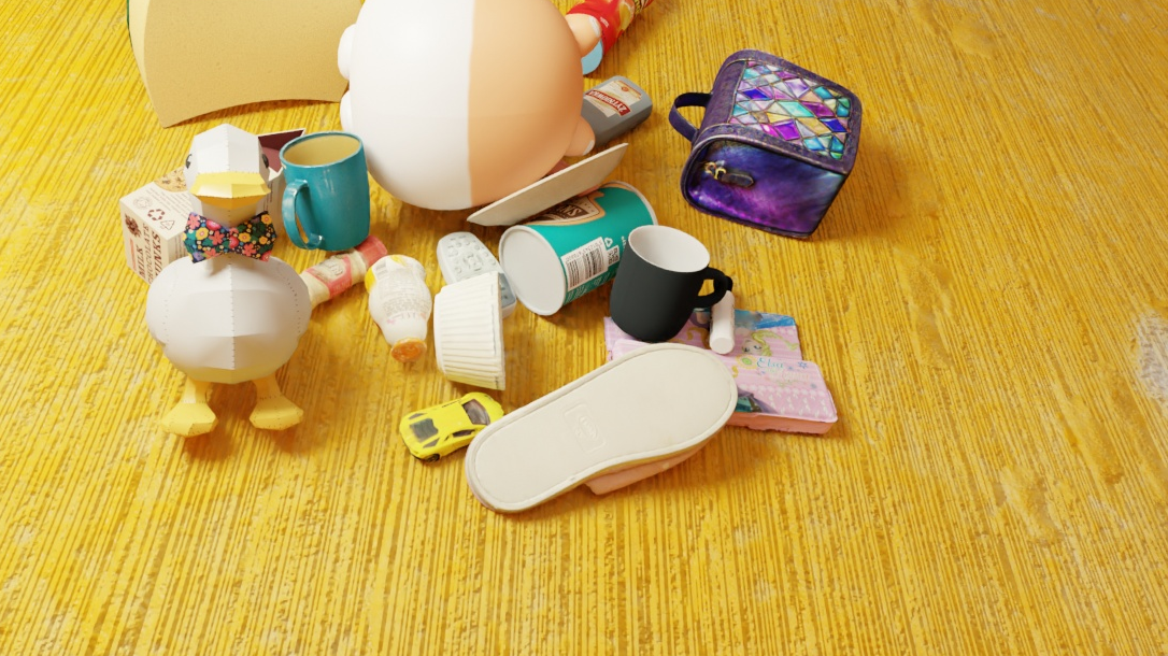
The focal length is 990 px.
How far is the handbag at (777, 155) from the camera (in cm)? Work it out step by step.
Edges: (671, 109), (852, 168)
Physical size parallel to the image plane ≈ 23.8 cm
Size in pixels = √((852 − 671)² + (168 − 109)²) = 190 px
Depth = focal length × physical size ÷ size in pixels = 990 × 23.8 ÷ 190 = 124.0 cm
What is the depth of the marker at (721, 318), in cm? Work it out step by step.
Edges: (726, 291), (726, 354)
Physical size parallel to the image plane ≈ 6.9 cm
Size in pixels = 354 − 291 = 63 px
Depth = focal length × physical size ÷ size in pixels = 990 × 6.9 ÷ 63 = 108.4 cm
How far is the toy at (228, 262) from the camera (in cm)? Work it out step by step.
Edges: (234, 126), (253, 426)
Physical size parallel to the image plane ≈ 26.2 cm
Size in pixels = √((253 − 234)² + (426 − 126)²) = 301 px
Depth = focal length × physical size ÷ size in pixels = 990 × 26.2 ÷ 301 = 86.2 cm
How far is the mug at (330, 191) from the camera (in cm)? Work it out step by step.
Edges: (326, 131), (326, 251)
Physical size parallel to the image plane ≈ 12.0 cm
Size in pixels = 251 − 131 = 120 px
Depth = focal length × physical size ÷ size in pixels = 990 × 12.0 ÷ 120 = 99.0 cm
